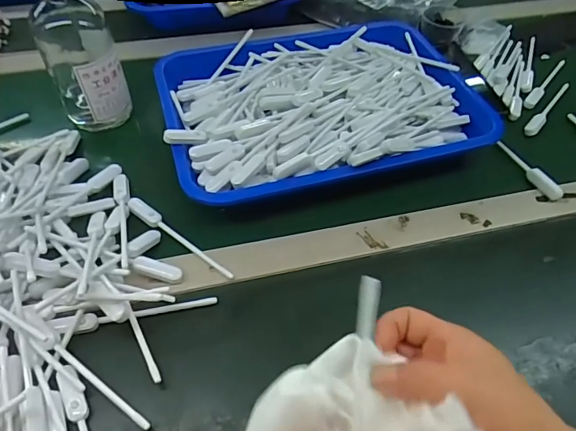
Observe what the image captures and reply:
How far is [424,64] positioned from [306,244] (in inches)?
12.52

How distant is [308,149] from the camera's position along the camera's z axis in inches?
18.15

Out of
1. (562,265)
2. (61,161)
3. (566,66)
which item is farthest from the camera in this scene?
(566,66)

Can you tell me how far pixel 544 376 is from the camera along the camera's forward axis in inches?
14.37

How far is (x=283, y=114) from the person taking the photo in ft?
1.602

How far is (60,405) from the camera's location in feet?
1.070

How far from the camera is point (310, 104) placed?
483 mm

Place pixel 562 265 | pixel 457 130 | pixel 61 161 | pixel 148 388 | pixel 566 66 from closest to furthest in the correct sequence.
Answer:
pixel 148 388
pixel 562 265
pixel 61 161
pixel 457 130
pixel 566 66

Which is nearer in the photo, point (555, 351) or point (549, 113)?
point (555, 351)

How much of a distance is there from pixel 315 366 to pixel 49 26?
1.389 feet

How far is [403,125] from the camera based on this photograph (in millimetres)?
527

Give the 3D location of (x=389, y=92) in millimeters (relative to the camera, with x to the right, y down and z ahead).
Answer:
(124, -151, 545)

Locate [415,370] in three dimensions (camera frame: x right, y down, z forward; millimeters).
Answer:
(75, 91, 260)

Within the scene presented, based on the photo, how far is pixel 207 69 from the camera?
573mm

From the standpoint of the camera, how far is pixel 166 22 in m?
0.661

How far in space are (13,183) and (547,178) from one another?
0.562m

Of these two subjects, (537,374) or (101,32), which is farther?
(101,32)

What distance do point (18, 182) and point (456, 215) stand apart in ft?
1.484

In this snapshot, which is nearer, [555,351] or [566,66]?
[555,351]

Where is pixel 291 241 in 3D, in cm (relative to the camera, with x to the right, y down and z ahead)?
(0.4, 2.5, 43.9)

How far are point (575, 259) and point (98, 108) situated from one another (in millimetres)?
534

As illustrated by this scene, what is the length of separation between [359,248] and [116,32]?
46.7 cm

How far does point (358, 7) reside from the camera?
69.4cm
